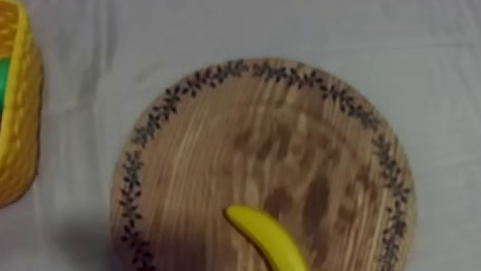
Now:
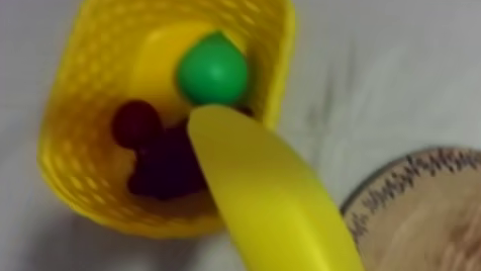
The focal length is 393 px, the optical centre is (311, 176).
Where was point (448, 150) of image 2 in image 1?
[205, 70]
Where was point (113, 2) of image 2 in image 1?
out of view
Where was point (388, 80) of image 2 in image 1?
[140, 37]
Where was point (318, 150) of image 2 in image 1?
[93, 115]
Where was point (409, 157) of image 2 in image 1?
[168, 89]
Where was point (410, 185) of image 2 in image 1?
[173, 111]
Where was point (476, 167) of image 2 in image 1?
[240, 74]
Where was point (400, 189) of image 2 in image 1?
[164, 118]
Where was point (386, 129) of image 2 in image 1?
[145, 76]
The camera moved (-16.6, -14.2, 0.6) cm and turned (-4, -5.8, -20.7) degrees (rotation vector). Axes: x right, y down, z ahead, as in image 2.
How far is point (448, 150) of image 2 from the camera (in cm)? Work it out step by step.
Match in image 1: (205, 70)
Lens distortion: too large to triangulate
Depth by eye ≈ 39.9 cm
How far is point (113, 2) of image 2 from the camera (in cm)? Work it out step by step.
Match in image 1: out of view, so can't triangulate
Depth by eye ≈ 27.7 cm
